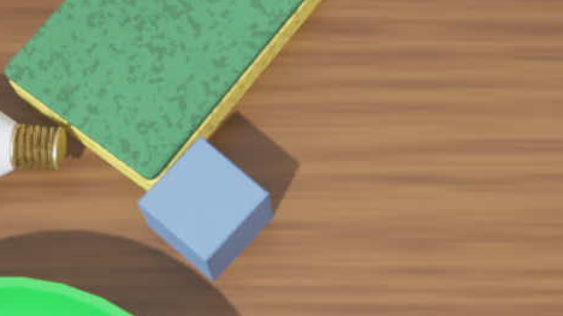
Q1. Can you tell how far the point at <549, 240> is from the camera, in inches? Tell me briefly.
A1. The z-distance from the camera to the point at <549, 240> is 19.0 inches.

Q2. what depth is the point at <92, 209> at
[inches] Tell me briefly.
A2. The point at <92, 209> has a depth from the camera of 19.4 inches.

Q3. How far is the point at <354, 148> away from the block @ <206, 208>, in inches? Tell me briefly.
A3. Between the point at <354, 148> and the block @ <206, 208>, the distance is 2.8 inches.

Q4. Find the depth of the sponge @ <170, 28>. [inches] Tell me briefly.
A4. Looking through the camera, the sponge @ <170, 28> is about 19.3 inches away.

